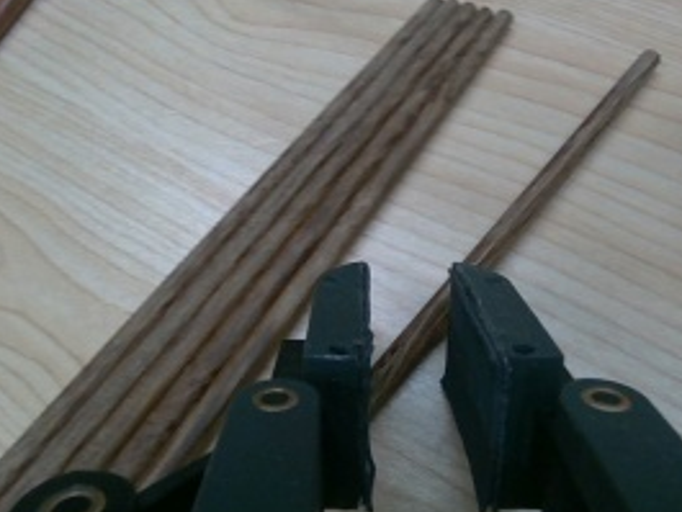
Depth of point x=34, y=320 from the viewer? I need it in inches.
5.1 in
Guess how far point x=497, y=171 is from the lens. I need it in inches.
5.1 in
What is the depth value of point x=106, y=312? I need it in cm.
12.7 cm
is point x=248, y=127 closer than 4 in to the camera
nope
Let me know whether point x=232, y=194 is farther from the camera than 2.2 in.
yep
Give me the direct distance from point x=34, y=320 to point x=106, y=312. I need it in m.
0.017 m
